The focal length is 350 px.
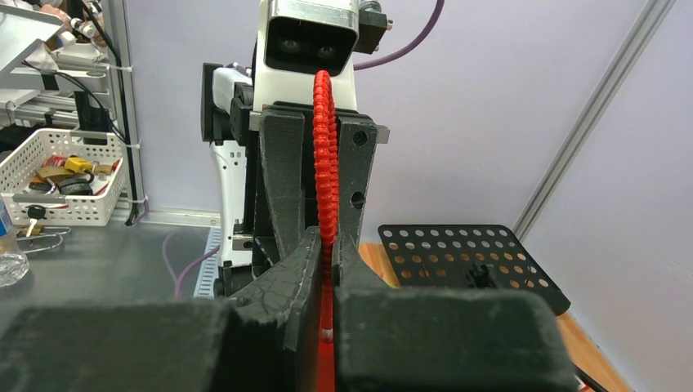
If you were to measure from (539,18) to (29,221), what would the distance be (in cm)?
110.6

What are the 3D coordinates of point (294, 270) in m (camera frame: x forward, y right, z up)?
(0.096, -0.013, -0.021)

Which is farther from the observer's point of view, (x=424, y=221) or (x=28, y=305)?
(x=424, y=221)

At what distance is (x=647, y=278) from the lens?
693 millimetres

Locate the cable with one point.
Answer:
(325,163)

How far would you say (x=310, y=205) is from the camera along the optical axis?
0.594 feet

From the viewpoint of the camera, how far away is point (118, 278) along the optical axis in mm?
652

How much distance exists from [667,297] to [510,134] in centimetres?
44.4

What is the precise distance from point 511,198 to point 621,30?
44.5cm

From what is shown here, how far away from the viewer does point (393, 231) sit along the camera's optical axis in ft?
2.853

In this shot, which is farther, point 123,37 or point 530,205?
point 530,205

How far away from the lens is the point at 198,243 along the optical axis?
30.23 inches

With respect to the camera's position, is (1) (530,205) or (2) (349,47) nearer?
(2) (349,47)

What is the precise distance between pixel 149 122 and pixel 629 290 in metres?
1.054

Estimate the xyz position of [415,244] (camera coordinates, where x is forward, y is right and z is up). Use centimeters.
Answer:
(84.4, 17.5, -12.2)

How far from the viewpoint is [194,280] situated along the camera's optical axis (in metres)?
0.685

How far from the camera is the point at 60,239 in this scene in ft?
2.274

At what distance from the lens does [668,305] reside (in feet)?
2.151
